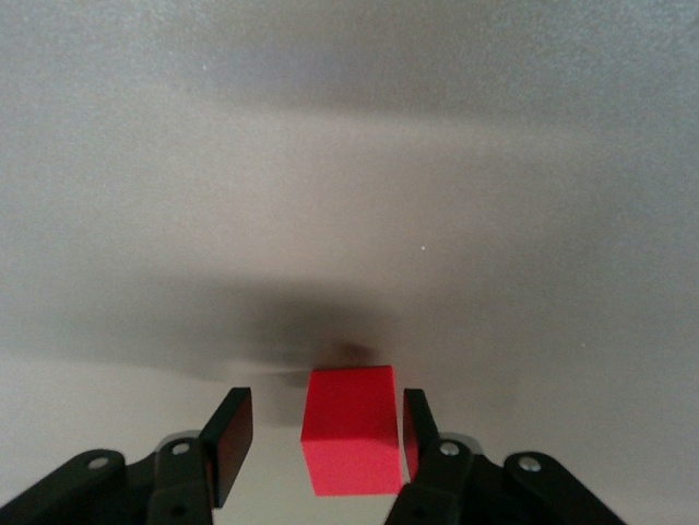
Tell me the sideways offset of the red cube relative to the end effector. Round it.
Best guess: 1 centimetre to the right.
